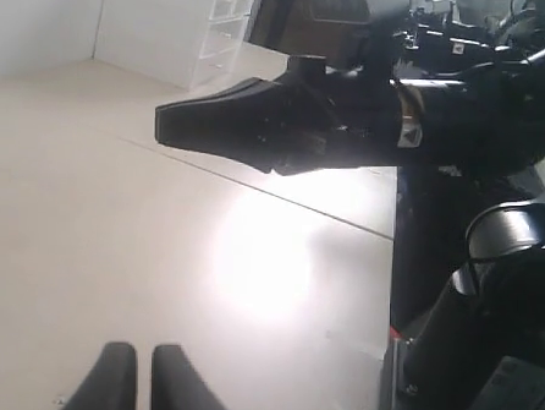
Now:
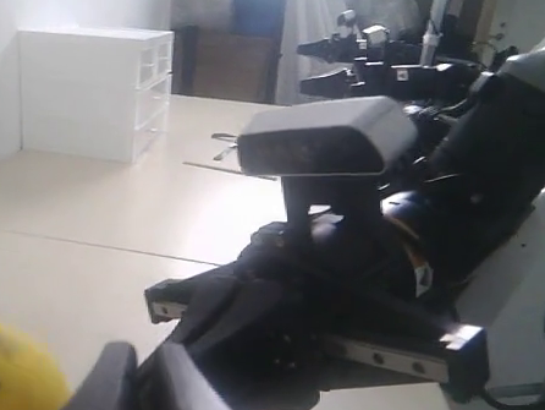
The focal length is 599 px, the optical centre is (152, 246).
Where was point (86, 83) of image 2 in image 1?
[162, 6]
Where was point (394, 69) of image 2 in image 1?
[449, 40]
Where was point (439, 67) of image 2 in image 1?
[493, 47]
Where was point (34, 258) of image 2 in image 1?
[79, 141]
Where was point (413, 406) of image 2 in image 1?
[357, 306]
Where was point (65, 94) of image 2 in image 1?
[141, 14]
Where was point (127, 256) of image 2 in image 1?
[158, 156]
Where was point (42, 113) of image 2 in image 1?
[117, 27]
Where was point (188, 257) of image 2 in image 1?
[211, 169]
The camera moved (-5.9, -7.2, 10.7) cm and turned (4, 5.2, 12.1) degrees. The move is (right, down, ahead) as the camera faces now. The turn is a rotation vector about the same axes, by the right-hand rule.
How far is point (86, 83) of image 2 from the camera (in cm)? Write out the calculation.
Same point in image 1: (162, 6)
Lens distortion: small
With the camera's turn undone = (162, 6) rotated by (-4, -5.2, -12.1) degrees = (63, 60)
Shift in x = 63 − 86 = -23 px
Pixels from centre = 63 − 152 = -89 px
Depth = (focal length × move right − pixels from centre × move ahead) ÷ shift = (599 × (-5.9) − (-89) × 10.7) ÷ (-23) = (-3534.1 − (-952.3)) ÷ (-23) = -2581.8 ÷ (-23) = 112.3 cm
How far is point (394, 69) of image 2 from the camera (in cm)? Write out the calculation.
Same point in image 1: (449, 40)
Lens distortion: small
With the camera's turn undone = (449, 40) rotated by (-4, -5.2, -12.1) degrees = (337, 44)
Shift in x = 337 − 394 = -57 px
Pixels from centre = 337 − 152 = 185 px
Depth = (focal length × move right − pixels from centre × move ahead) ÷ shift = (599 × (-5.9) − 185 × 10.7) ÷ (-57) = (-3534.1 − 1979.5) ÷ (-57) = -5513.6 ÷ (-57) = 96.7 cm
